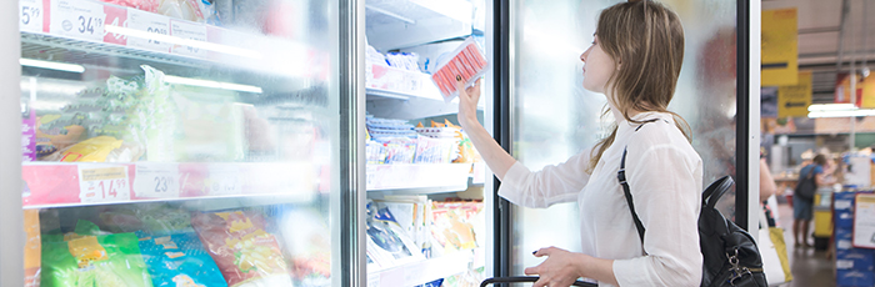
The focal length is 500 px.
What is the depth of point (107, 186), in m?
1.012
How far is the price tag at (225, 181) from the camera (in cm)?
123.7
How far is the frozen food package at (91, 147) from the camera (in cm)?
109.3
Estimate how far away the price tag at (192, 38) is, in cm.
118.7
